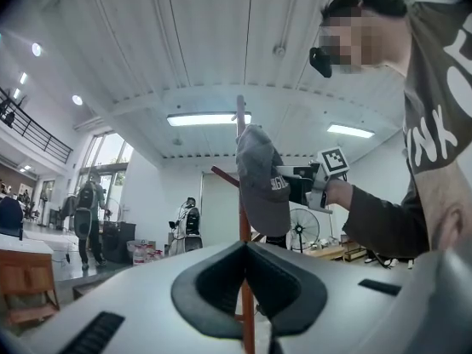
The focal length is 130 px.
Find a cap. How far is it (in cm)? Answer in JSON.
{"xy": [263, 185], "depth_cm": 25.0}
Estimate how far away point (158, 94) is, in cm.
142.1
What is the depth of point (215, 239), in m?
2.882
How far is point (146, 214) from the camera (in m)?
2.795
